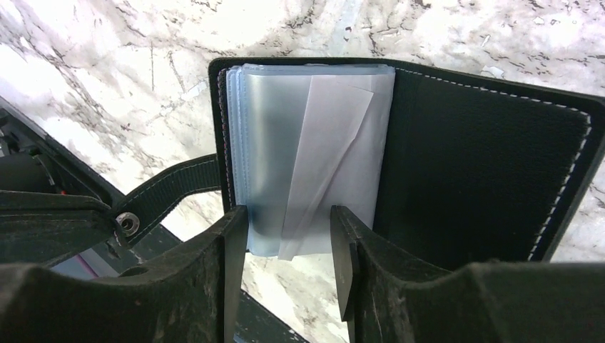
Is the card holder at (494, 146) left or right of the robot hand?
right

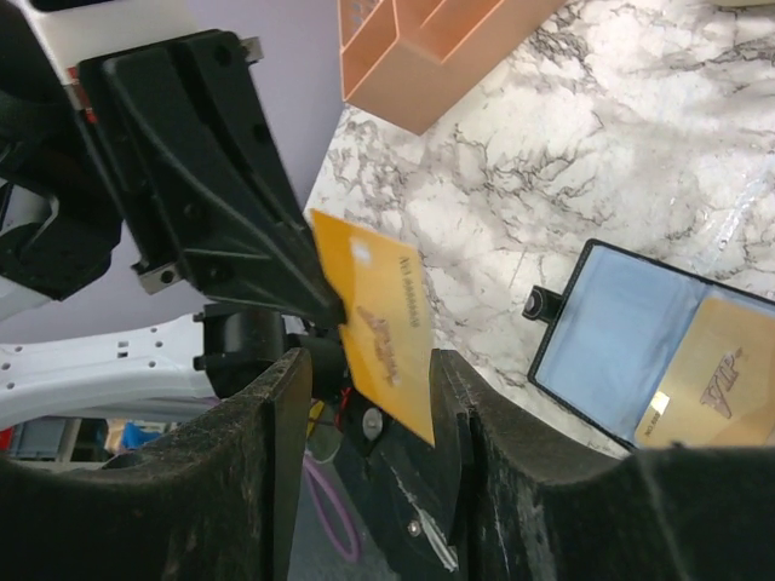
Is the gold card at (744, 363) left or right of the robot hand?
right

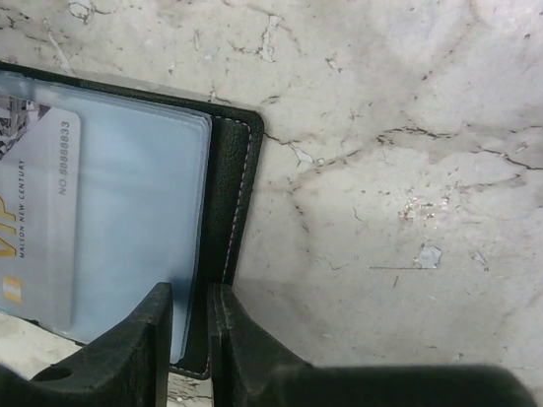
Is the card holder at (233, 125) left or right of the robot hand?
right

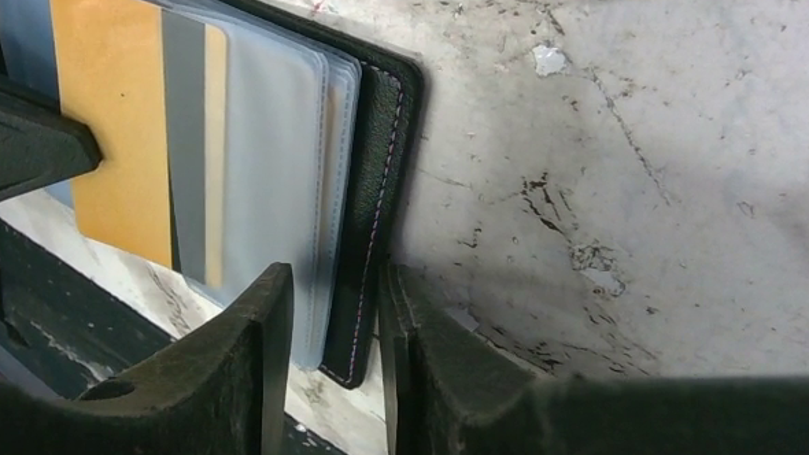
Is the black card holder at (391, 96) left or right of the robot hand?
right

